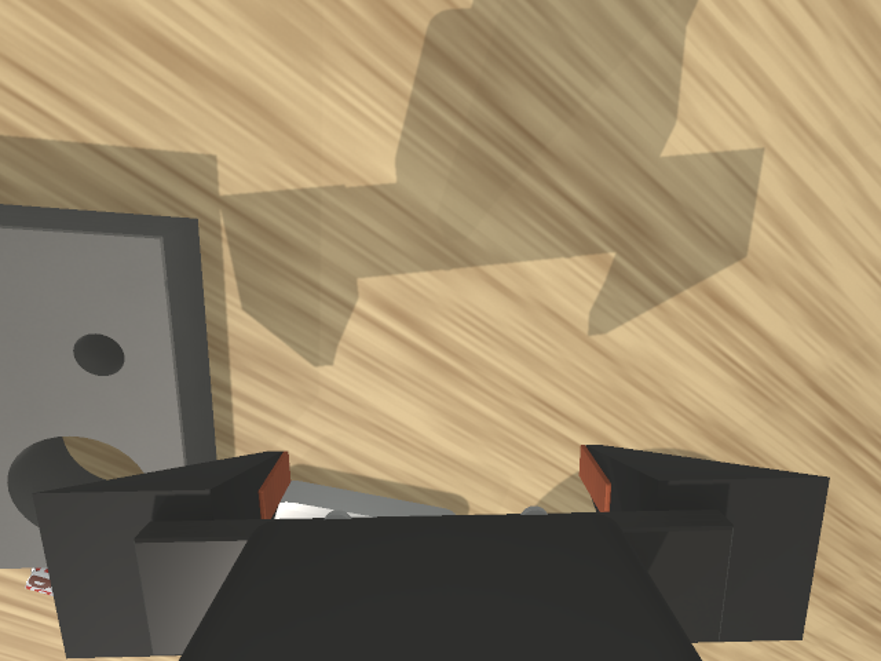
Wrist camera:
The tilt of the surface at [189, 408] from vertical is 0 deg.
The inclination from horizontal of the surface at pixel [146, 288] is 0 deg.
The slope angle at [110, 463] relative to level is 0 deg.
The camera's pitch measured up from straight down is 23 deg.
